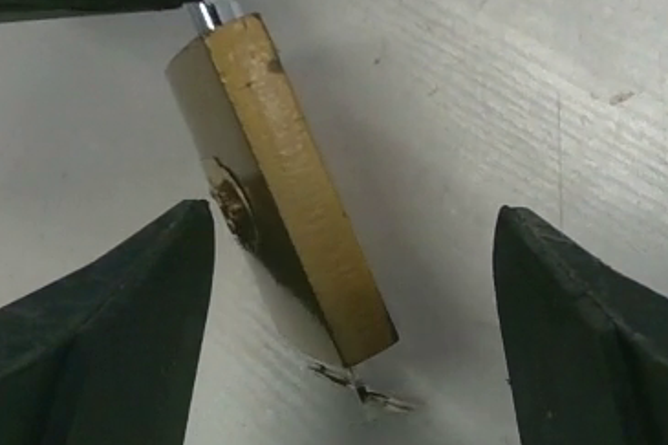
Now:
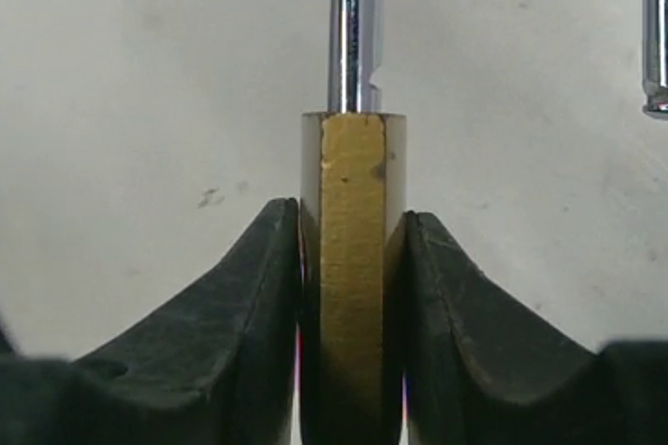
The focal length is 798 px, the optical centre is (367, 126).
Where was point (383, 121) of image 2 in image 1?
moved
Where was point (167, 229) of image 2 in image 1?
out of view
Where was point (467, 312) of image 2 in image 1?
on the gripper
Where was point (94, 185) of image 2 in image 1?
out of view
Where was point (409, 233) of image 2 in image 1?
on the gripper
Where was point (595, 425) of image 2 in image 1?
on the gripper
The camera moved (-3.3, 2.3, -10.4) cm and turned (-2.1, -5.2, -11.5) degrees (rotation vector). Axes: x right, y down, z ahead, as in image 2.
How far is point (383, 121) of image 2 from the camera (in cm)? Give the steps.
Same point in image 1: it moved, so can't triangulate
Depth ≈ 11.2 cm
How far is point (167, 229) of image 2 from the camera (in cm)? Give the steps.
Same point in image 1: out of view, so can't triangulate
Depth ≈ 31.7 cm
